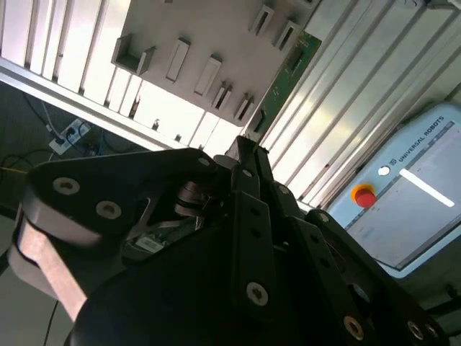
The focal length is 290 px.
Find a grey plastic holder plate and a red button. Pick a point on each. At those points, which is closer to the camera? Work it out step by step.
Grey plastic holder plate: pixel (220, 29), depth ≈ 36.6 cm
Red button: pixel (365, 198), depth ≈ 43.9 cm
Comparison: 36.6 < 43.9
Closer to the camera: grey plastic holder plate
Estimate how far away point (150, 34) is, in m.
0.37
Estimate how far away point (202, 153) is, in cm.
12.2
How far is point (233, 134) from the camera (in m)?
0.45
